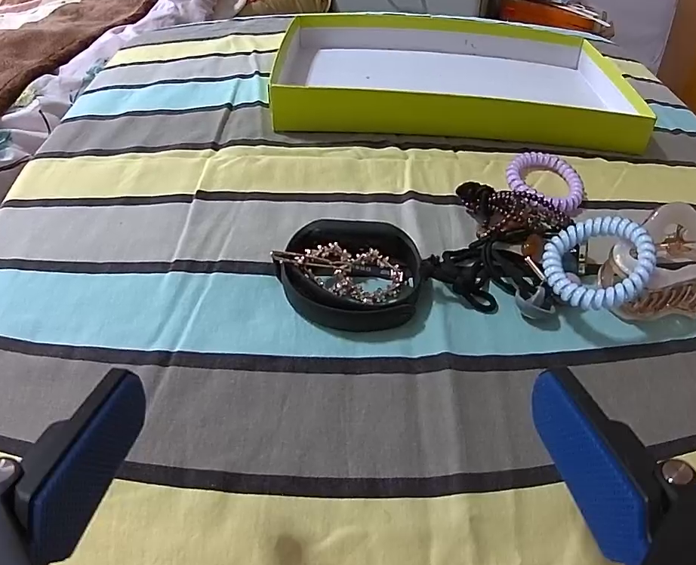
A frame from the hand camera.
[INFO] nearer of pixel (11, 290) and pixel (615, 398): pixel (615, 398)
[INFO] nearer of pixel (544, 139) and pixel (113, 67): pixel (544, 139)
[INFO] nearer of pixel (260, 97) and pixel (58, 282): pixel (58, 282)
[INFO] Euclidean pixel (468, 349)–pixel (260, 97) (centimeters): 24.2
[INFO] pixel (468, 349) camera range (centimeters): 19.2
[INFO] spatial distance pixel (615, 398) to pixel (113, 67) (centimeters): 48.1
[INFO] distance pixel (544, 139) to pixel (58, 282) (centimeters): 31.5
